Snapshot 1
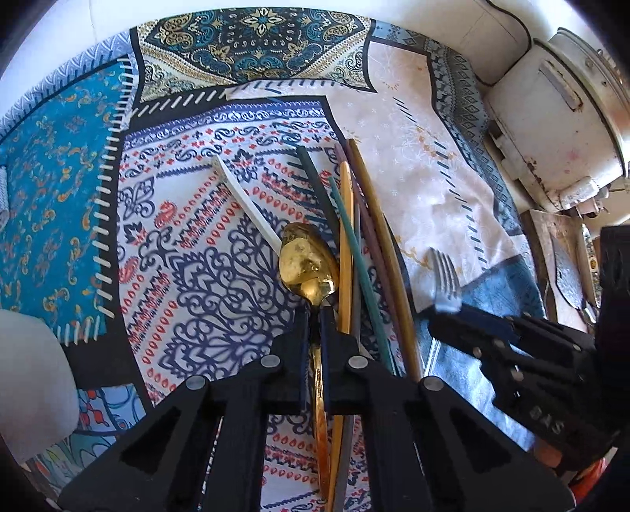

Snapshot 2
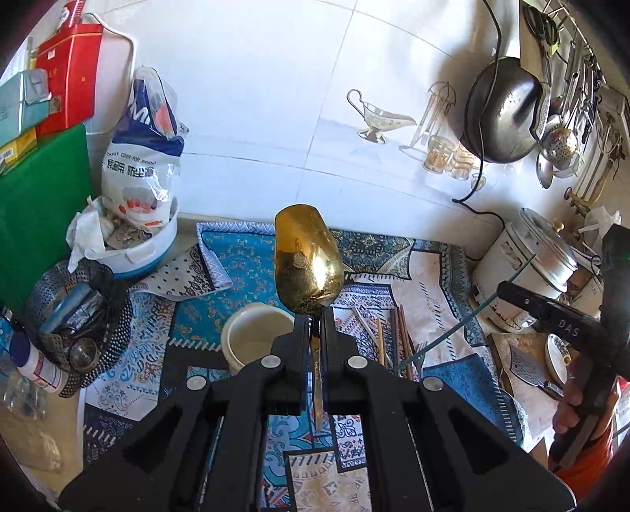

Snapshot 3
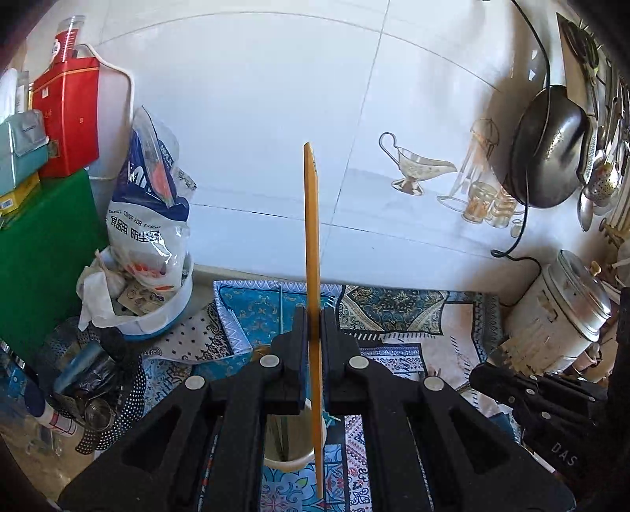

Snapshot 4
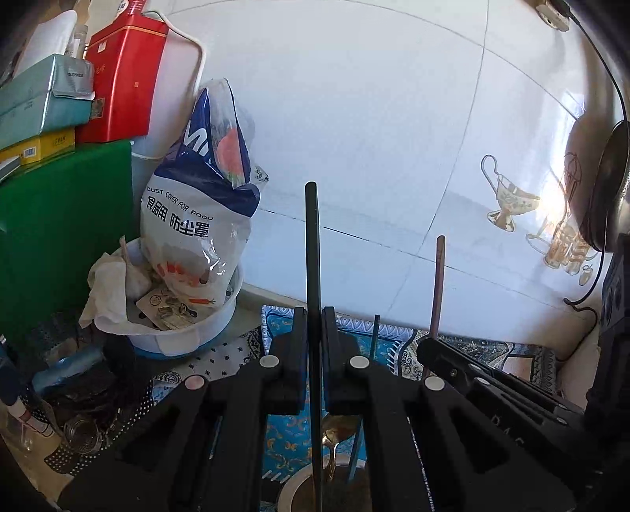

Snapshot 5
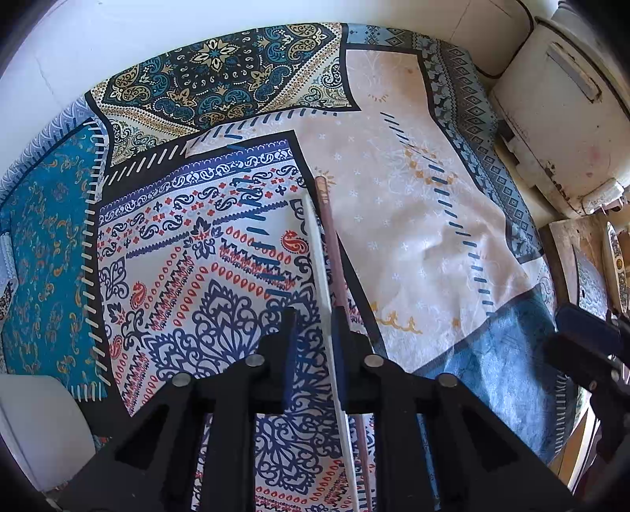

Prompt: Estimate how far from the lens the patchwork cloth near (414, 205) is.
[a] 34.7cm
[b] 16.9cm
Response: [b]

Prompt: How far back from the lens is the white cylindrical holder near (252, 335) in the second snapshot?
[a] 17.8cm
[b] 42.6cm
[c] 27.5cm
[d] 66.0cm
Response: [c]

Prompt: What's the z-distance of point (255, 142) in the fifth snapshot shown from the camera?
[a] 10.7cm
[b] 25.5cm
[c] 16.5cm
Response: [c]

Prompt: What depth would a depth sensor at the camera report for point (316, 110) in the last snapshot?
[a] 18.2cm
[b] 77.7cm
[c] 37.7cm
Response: [a]

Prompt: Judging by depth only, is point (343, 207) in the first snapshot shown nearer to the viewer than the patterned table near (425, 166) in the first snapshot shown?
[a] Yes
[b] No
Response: [a]

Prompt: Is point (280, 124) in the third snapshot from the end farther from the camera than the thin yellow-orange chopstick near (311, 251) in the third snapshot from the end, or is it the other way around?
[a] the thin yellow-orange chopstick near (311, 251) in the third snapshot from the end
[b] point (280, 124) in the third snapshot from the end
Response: [b]

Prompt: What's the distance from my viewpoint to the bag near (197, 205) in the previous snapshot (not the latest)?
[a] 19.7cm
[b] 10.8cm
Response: [a]

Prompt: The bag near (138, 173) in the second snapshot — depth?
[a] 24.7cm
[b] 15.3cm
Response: [a]

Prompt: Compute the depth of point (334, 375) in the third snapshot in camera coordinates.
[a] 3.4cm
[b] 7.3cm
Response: [b]

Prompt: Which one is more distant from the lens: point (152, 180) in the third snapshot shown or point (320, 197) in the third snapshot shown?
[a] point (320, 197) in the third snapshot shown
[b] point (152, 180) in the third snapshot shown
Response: [a]

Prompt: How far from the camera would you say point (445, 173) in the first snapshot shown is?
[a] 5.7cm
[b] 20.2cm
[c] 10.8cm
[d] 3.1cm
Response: [b]

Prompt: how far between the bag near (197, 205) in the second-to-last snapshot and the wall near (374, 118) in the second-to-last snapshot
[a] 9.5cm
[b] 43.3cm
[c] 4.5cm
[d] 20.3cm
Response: [d]

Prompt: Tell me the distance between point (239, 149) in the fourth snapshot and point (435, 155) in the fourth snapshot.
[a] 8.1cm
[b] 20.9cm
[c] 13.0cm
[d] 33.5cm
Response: [b]

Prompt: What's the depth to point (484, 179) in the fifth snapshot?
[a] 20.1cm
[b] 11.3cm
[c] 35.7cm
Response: [a]

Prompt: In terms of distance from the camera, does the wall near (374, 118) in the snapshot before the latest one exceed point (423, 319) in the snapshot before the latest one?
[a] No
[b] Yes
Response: [a]

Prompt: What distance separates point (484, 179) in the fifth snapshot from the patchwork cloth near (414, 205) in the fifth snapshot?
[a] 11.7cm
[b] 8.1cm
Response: [a]

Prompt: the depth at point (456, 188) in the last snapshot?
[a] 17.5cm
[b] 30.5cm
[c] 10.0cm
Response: [a]

